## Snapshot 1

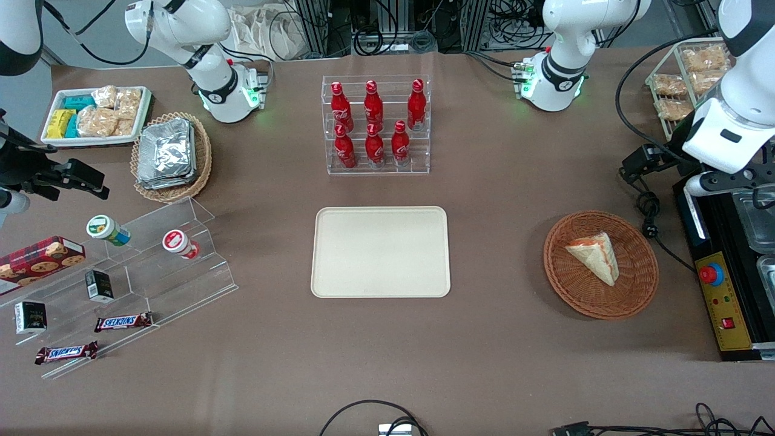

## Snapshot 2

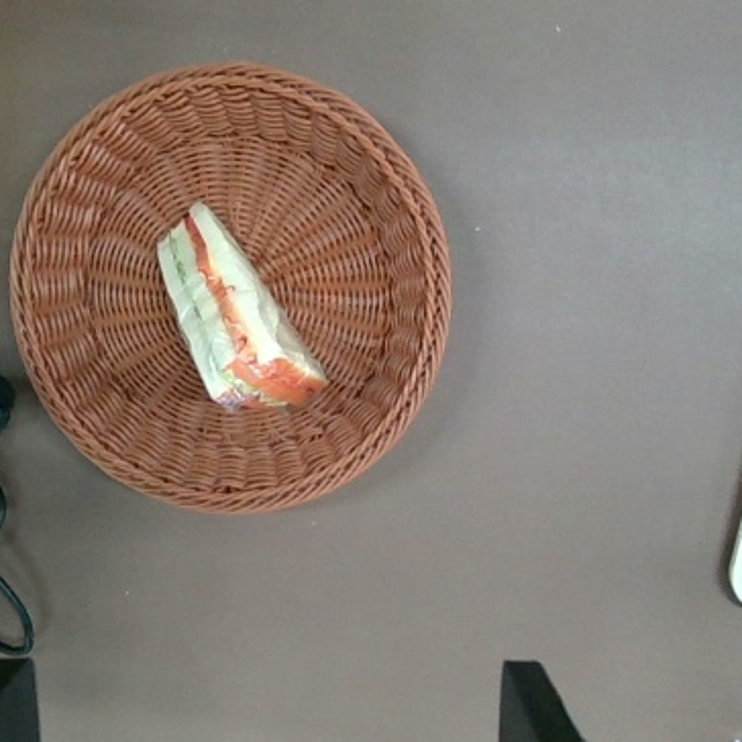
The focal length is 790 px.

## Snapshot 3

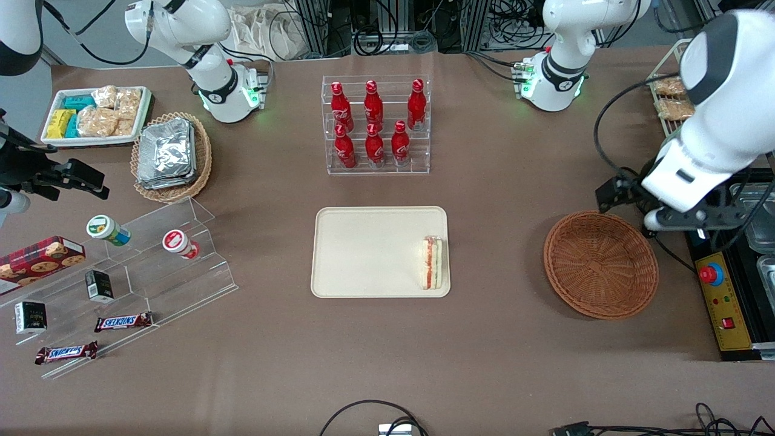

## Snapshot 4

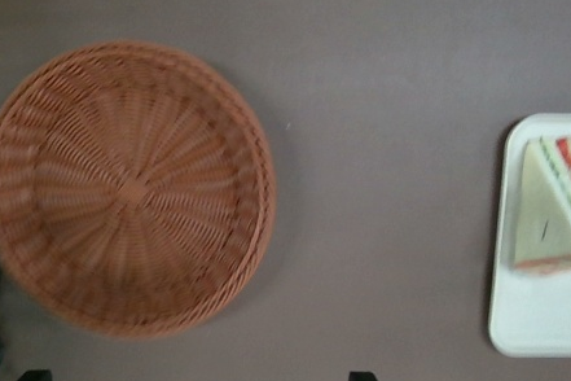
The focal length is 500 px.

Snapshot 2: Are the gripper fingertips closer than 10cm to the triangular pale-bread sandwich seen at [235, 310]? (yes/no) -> No
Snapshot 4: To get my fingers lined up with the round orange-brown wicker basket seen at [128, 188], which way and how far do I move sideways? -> Around 10.5cm to the left.
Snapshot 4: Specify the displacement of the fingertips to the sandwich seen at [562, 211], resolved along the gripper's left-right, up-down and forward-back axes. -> About 31.6cm to the right, 0.8cm up and 31.0cm forward.
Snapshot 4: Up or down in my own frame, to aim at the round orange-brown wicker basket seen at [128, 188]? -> Should be up.
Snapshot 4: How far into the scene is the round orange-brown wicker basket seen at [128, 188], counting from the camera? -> Around 53.2cm.
